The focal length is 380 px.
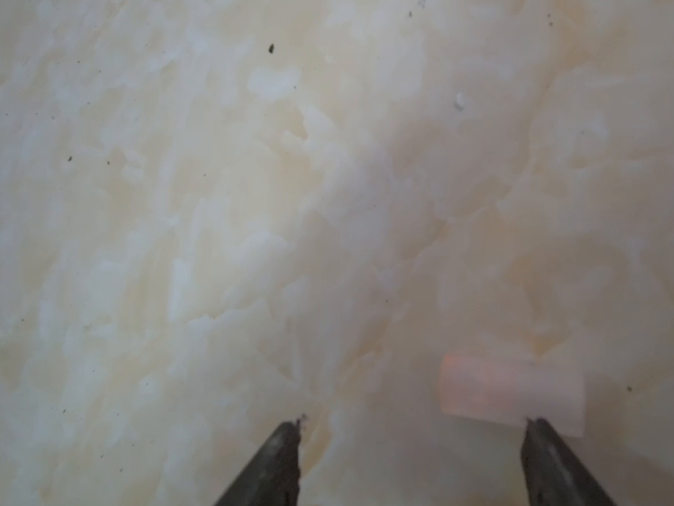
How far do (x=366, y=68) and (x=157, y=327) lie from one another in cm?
13.0

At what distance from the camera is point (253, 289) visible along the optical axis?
0.154 meters

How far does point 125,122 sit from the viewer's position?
206mm

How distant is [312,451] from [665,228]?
4.89 inches

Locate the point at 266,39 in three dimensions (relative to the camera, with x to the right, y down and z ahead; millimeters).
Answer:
(-29, -86, 167)

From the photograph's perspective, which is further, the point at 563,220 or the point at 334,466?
the point at 334,466

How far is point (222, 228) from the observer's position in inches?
6.52

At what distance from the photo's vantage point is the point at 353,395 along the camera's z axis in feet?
0.421

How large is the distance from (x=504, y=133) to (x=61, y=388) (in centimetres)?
21.3

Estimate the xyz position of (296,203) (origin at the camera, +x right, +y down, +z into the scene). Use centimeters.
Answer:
(-1.4, -1.8, 14.9)

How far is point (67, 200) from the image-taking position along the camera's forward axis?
0.219 metres

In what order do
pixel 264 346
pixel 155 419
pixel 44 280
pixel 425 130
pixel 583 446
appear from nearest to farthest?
pixel 583 446, pixel 425 130, pixel 264 346, pixel 155 419, pixel 44 280

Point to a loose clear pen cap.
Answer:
(508, 391)

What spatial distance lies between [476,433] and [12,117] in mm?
295

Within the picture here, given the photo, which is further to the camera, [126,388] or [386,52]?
[126,388]

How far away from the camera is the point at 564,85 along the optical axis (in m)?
0.104

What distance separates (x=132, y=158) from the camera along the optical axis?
0.653 ft

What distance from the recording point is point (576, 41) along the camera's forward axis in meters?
0.103
